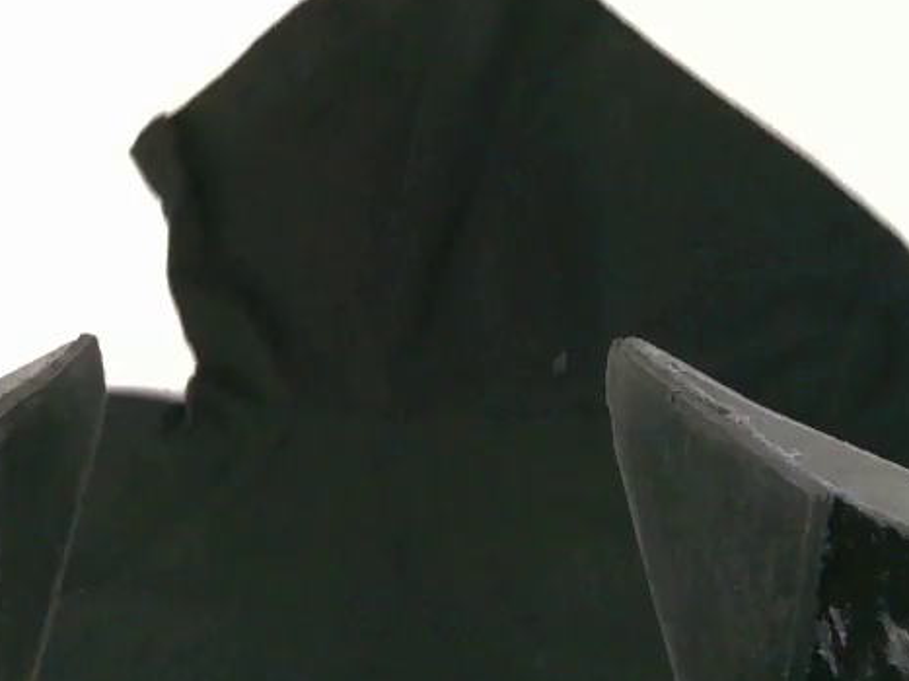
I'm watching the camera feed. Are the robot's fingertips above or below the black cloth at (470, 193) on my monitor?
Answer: In the picture, the robot's fingertips are below the black cloth at (470, 193).
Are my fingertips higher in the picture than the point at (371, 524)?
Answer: Yes.
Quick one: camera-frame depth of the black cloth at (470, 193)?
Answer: 10.7 inches or so.
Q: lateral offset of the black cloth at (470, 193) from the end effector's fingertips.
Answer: I'd say 1.4 inches right.
